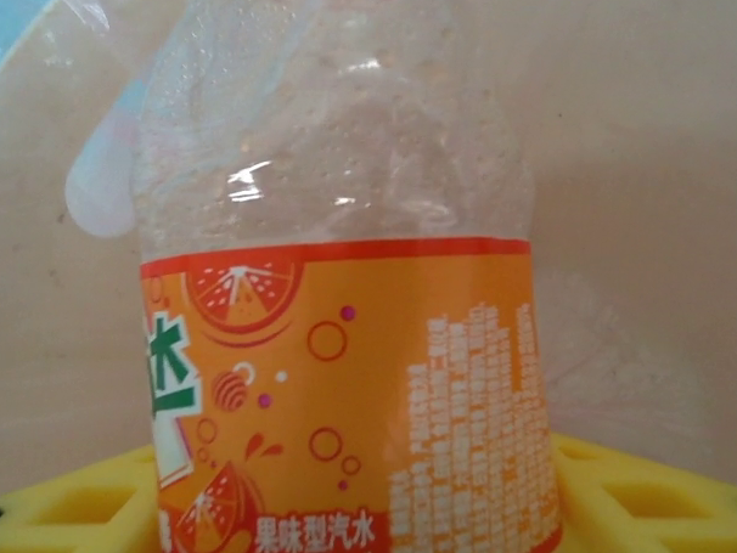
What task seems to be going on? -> A gripper seems to be grasping or releasing a plastic drink bottle.
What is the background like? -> A plain, beige-brown surface
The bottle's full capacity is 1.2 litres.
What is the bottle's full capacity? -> 1.2 litres
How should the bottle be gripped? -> Hold it gently around the labelled part, since thin plastic can crumple if squeezed hard.
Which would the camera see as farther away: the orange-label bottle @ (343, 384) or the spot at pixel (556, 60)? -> the spot at pixel (556, 60)
